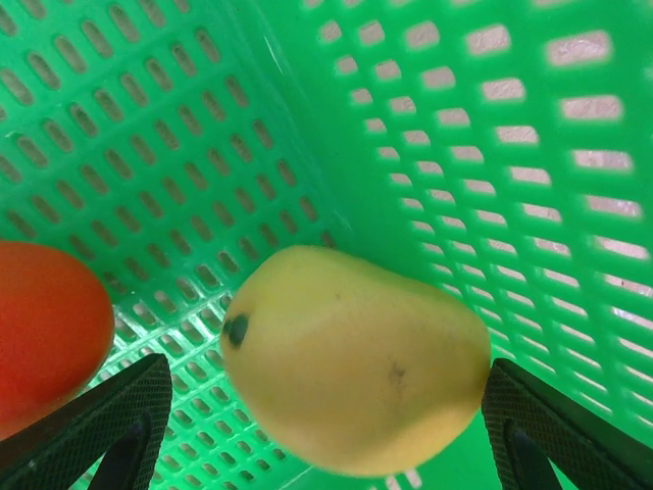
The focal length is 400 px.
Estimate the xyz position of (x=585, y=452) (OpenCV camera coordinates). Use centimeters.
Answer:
(4.0, 3.2, 6.2)

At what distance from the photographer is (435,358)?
0.089 meters

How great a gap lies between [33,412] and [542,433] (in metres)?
0.127

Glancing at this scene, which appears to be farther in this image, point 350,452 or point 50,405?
point 50,405

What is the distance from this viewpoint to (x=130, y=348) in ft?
0.501

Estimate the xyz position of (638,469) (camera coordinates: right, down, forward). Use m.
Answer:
(0.044, 0.032, 0.056)

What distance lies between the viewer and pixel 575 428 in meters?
0.066

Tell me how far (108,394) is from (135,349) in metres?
0.088

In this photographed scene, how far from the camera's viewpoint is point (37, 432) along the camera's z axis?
61mm

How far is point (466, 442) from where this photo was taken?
0.168 meters

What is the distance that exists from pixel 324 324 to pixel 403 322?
1.8 cm

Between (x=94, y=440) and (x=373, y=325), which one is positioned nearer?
(x=94, y=440)

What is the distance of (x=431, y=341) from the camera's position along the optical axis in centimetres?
9.0

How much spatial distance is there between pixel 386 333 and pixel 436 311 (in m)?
0.015

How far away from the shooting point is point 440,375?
0.089 m

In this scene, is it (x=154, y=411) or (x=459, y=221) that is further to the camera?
(x=459, y=221)

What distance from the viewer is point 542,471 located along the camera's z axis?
8.0 cm

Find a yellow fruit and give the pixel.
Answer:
(352, 361)
